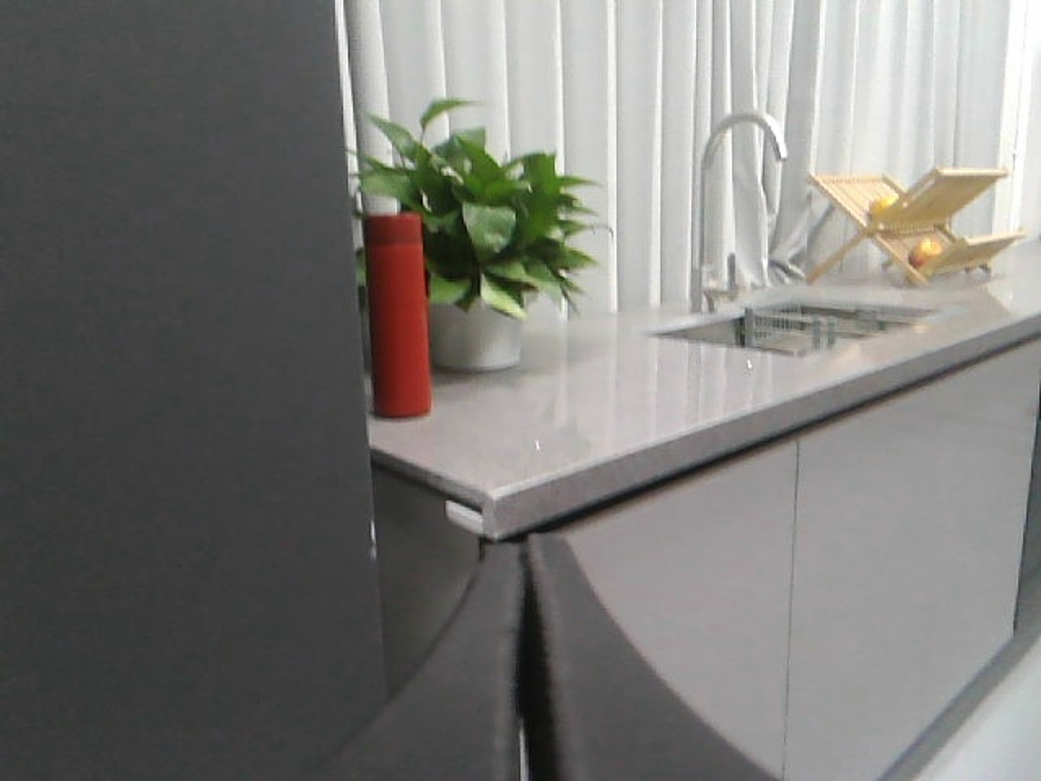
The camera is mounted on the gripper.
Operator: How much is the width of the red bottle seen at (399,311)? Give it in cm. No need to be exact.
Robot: Around 7 centimeters
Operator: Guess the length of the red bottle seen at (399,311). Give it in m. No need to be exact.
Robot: Around 0.24 meters
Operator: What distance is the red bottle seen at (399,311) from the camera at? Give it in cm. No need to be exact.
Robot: Around 91 centimeters
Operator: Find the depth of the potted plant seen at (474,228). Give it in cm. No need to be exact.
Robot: Around 104 centimeters
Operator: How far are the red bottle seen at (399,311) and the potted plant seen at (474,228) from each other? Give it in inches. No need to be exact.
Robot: Around 8 inches
